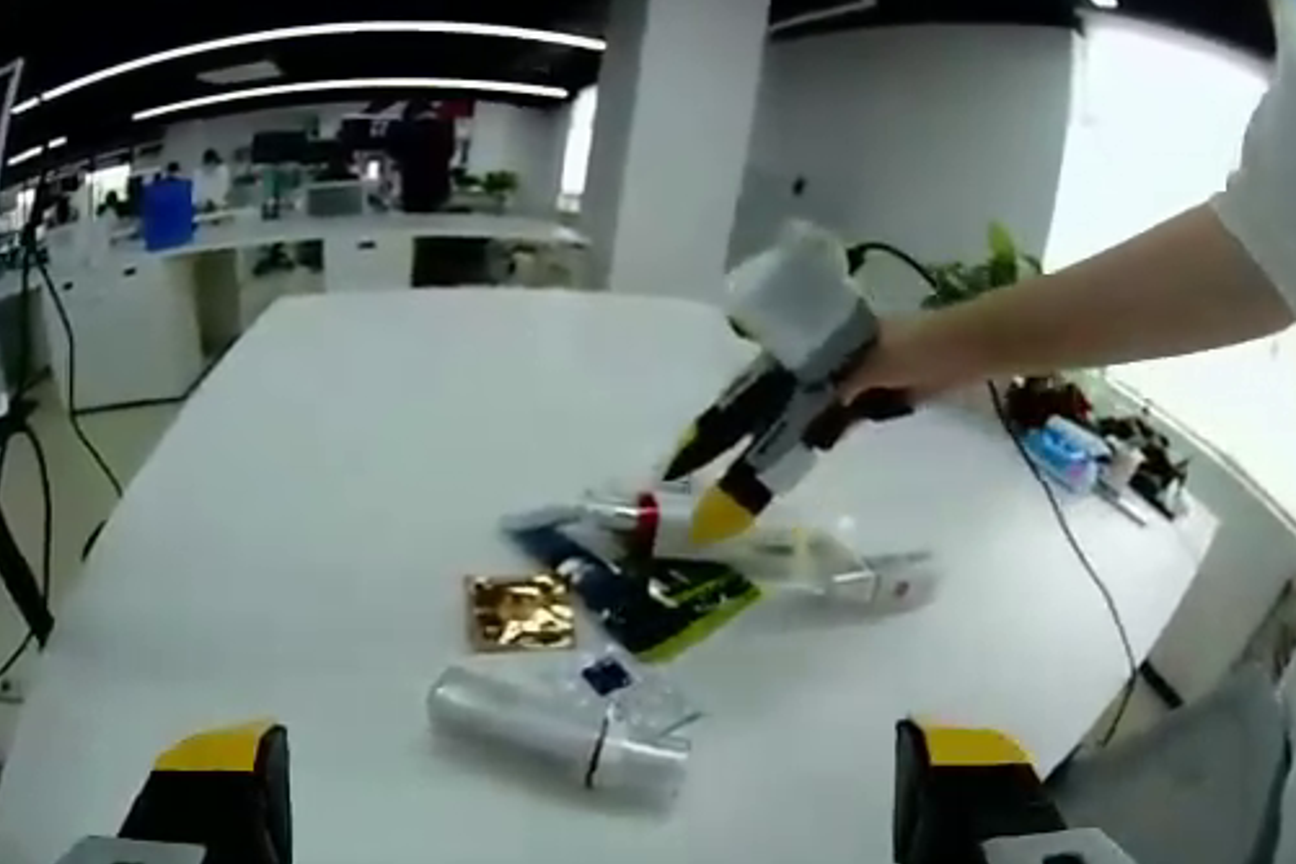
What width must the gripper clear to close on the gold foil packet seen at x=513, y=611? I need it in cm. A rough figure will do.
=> 6 centimetres
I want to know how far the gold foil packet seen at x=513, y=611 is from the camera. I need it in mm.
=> 322 millimetres
